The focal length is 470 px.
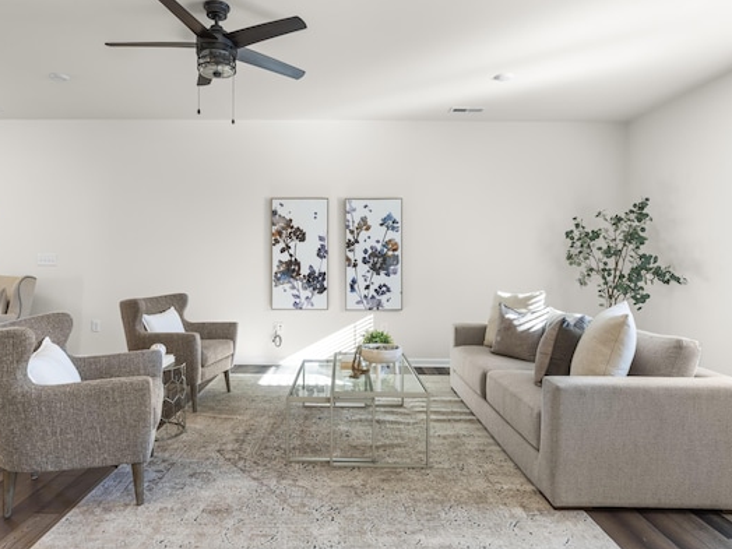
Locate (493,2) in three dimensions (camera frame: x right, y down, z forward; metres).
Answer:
(0.73, -1.57, 2.72)

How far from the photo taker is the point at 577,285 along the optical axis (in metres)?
5.19

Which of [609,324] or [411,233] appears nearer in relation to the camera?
[609,324]

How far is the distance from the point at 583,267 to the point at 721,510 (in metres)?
3.30

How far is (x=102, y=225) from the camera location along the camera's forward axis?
491cm

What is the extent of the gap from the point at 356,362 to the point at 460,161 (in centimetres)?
292

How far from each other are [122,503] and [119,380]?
577 millimetres

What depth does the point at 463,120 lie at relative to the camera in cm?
508

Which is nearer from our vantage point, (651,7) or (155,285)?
(651,7)

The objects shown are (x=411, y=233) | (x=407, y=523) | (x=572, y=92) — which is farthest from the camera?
(x=411, y=233)

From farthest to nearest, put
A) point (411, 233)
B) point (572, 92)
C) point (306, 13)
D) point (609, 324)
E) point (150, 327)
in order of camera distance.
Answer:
point (411, 233)
point (572, 92)
point (150, 327)
point (306, 13)
point (609, 324)

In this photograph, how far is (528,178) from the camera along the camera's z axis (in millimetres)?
5151

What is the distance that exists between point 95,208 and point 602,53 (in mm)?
4934

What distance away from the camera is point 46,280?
4.86 metres

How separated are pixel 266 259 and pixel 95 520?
3.29 m

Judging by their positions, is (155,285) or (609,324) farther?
(155,285)

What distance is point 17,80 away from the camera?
12.2ft

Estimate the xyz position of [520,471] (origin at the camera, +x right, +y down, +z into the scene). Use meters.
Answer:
(0.81, 1.04, 2.53)

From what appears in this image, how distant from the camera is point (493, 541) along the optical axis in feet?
6.16

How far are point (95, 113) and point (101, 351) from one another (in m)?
2.52

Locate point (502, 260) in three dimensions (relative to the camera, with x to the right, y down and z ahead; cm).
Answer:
(146, -15, 514)

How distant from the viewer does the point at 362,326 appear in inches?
199

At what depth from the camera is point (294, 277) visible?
4.97 metres
